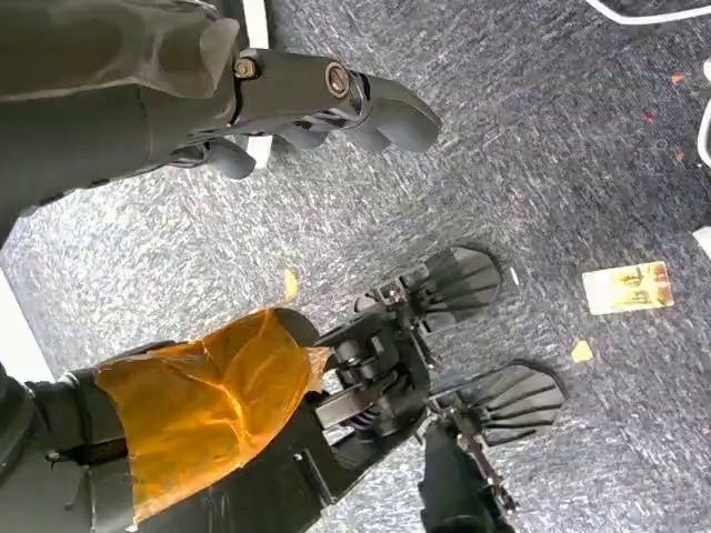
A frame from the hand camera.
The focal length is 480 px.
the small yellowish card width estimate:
0.061 meters.
